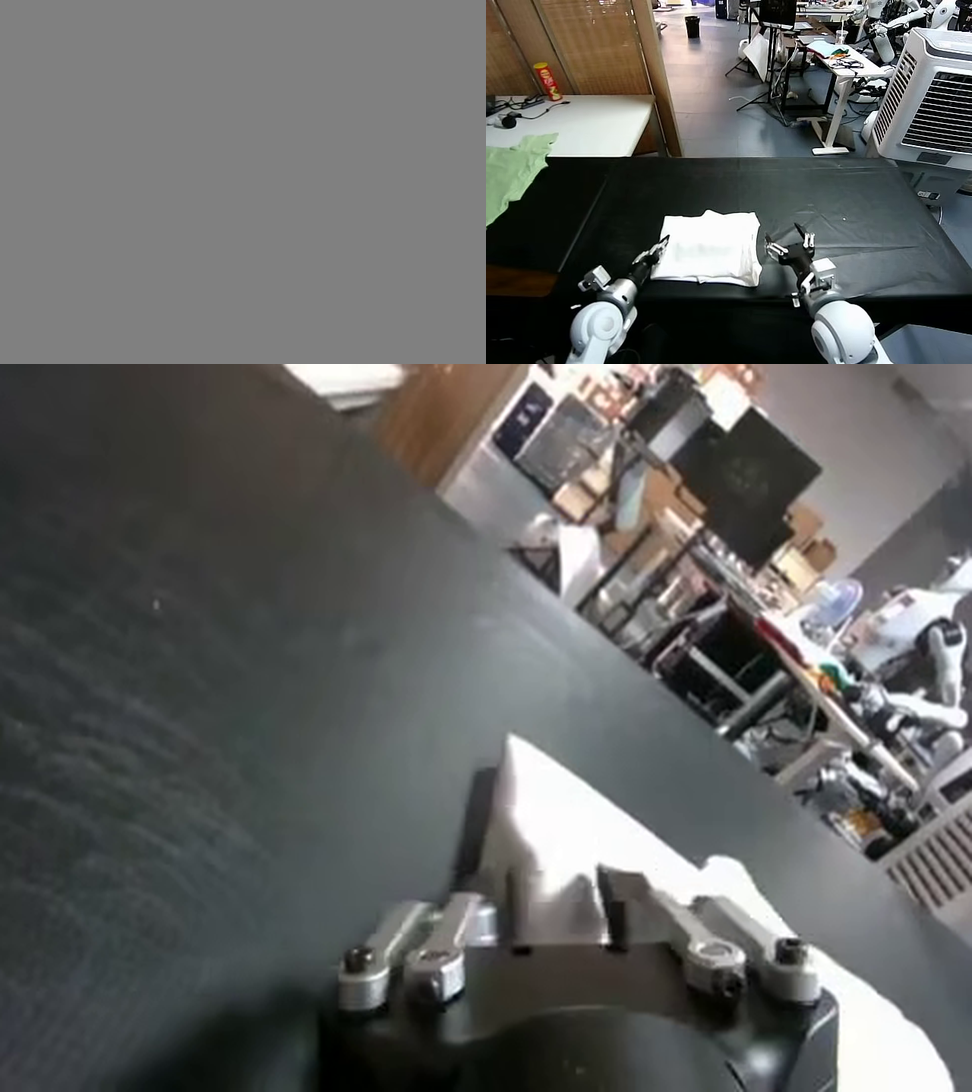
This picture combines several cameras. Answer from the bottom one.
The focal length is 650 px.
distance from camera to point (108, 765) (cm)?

That's 18.7 centimeters.

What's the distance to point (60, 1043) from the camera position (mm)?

It's roughly 137 millimeters from the lens.

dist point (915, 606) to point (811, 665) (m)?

I get 1.238 meters.

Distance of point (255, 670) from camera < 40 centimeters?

yes

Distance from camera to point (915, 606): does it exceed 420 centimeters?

no

